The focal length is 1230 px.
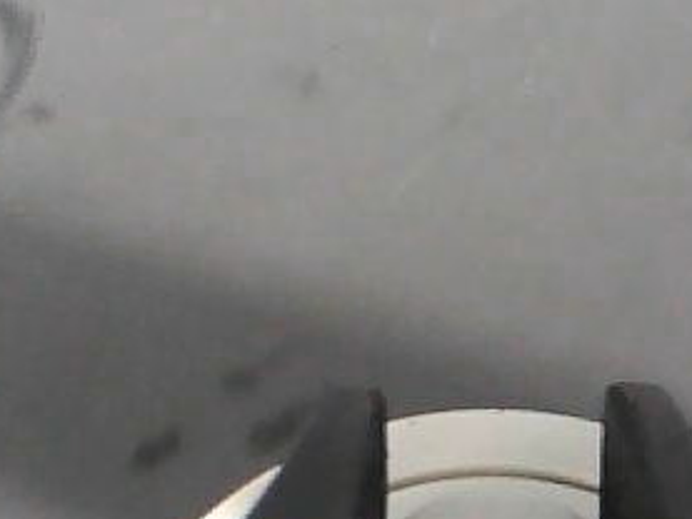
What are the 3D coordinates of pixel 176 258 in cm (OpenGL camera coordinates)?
(-4.3, 0.1, -32.1)

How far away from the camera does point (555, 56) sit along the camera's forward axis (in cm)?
38.1

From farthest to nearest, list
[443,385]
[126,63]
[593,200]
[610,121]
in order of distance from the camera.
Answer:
[126,63], [610,121], [593,200], [443,385]

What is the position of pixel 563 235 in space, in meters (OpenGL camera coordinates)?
(0.055, 0.006, -0.312)

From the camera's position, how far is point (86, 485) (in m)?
0.266

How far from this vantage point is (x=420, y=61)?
38.5cm

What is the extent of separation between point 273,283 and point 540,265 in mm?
66

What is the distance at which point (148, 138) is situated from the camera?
366mm

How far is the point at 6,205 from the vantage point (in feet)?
1.136

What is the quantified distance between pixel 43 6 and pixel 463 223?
0.637ft

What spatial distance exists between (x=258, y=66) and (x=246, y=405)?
5.78 inches

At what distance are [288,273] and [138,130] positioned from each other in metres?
0.084

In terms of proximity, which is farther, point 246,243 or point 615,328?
point 246,243

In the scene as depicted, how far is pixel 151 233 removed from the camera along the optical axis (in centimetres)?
33.0

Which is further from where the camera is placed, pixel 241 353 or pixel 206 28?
pixel 206 28

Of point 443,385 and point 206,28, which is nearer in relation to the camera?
point 443,385

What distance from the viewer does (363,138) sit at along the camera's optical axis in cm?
35.5

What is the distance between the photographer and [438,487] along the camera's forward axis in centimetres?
14.3

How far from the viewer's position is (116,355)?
0.295 meters

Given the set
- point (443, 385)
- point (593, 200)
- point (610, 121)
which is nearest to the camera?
point (443, 385)

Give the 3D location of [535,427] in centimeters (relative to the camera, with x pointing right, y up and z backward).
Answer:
(2.3, -2.1, -15.1)

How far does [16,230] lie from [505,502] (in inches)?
9.52
